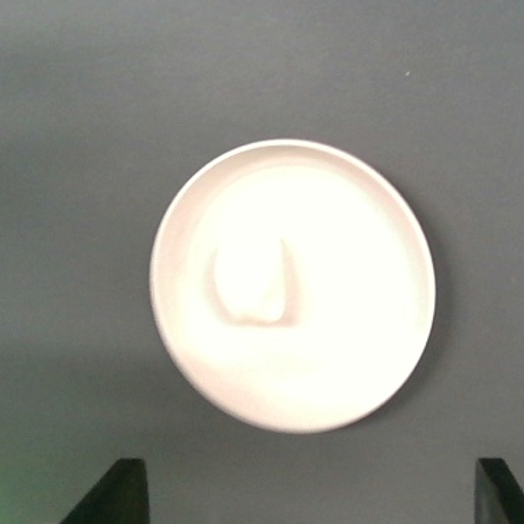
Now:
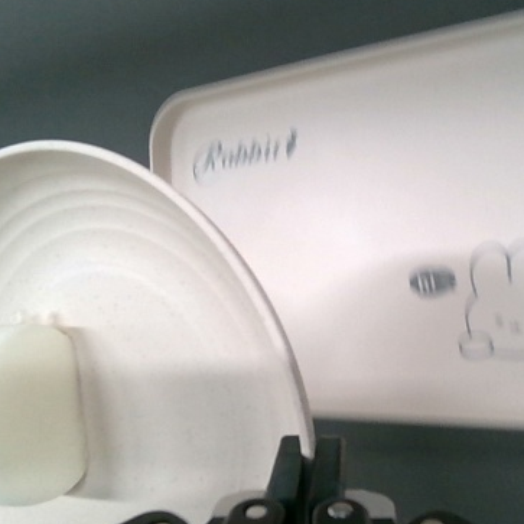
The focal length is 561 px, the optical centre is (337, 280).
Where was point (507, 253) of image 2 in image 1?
out of view
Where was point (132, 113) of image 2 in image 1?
out of view
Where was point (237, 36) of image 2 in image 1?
out of view
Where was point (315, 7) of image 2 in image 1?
out of view
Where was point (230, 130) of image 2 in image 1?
out of view
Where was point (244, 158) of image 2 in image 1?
out of view
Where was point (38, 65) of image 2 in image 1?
out of view
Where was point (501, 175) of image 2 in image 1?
out of view
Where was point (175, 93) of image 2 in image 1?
out of view
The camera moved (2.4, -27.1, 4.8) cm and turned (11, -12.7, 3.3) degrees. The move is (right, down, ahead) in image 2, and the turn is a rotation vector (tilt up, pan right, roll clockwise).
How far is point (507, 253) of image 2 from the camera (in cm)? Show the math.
In image 1: out of view, so can't triangulate
Estimated depth ≈ 30.7 cm
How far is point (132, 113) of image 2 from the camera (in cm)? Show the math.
In image 1: out of view, so can't triangulate
Estimated depth ≈ 41.8 cm
